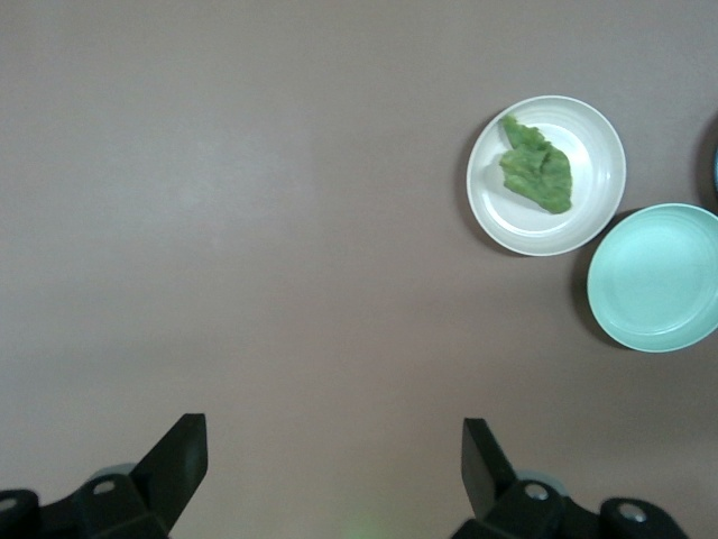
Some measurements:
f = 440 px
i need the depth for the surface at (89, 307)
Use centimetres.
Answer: 62.0 centimeters
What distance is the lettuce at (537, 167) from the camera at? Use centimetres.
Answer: 54.1 centimeters
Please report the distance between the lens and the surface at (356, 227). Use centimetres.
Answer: 58.8 centimeters
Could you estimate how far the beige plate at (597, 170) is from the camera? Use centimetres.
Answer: 55.3 centimeters
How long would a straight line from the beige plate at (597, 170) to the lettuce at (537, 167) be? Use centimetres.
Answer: 8.2 centimeters
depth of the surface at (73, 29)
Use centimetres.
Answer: 55.5 centimeters
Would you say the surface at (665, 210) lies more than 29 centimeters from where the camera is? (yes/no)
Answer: yes
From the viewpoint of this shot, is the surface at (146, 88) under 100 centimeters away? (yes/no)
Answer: yes
